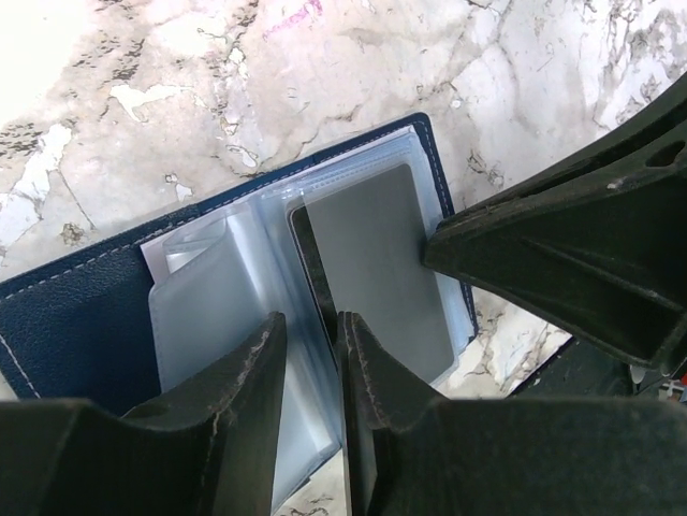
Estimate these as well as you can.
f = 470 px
The surface at x=111, y=27 lies at a distance from the surface at x=169, y=357 of about 0.089 m.
The surface at x=444, y=389 lies at a distance from the surface at x=214, y=426 of about 0.167 m.
The surface at x=627, y=333 lies at a distance from the surface at x=298, y=486 of about 0.121 m.
The distance from the camera to the surface at x=627, y=333 is 0.146 m.
